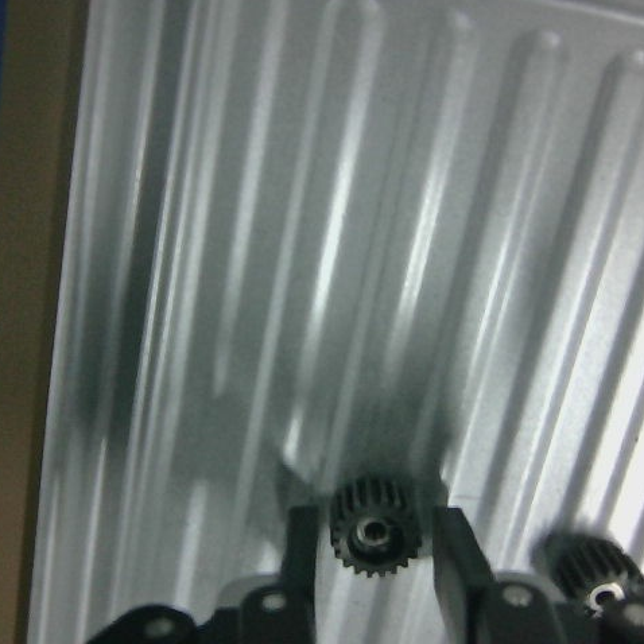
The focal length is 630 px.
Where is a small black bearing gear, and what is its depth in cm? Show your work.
Location: (375, 532)
Opposite edges: (375, 477), (375, 573)
Size in the image = 573 - 477 = 96 px
Physical size ~ 2.2 cm
Distance from the camera = focal length * physical size / size in the image = 630 * 2.2 / 96 = 14.4 cm
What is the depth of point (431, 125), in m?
0.136
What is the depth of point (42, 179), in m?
0.141
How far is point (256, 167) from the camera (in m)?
0.139
